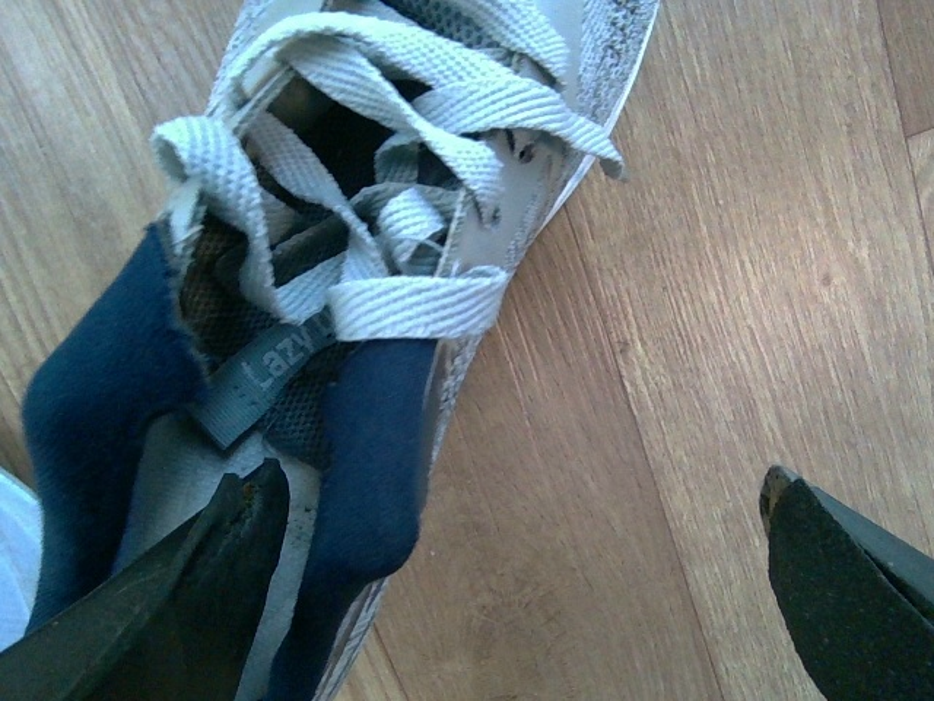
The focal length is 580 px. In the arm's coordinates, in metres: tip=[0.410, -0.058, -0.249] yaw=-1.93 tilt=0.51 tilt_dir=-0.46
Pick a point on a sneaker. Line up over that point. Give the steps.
Sneaker: at (254, 270)
Spot straight below the gripper: (476, 423)
Error right in the picture: about -0.040 m
Error up in the picture: about 0.033 m
Picture right, in the arm's axes = (cos(yaw), sin(yaw)) = (cos(-1.93), sin(-1.93)) = (-0.352, -0.936)
Picture up, in the arm's axes = (-sin(yaw), cos(yaw)) = (0.936, -0.352)
Move = error right * picture right + error up * picture up = -0.040 * (-0.352, -0.936) + 0.033 * (0.936, -0.352) = (0.045, 0.026) m
New position = tip + move = (0.410, -0.058) + (0.045, 0.026) = (0.455, -0.032) m
Distance to move = sqrt(0.045^2 + 0.026^2) = 0.052 m
Lined up before moving (within 0.02 m)? 0.052 >= 0.02, so no
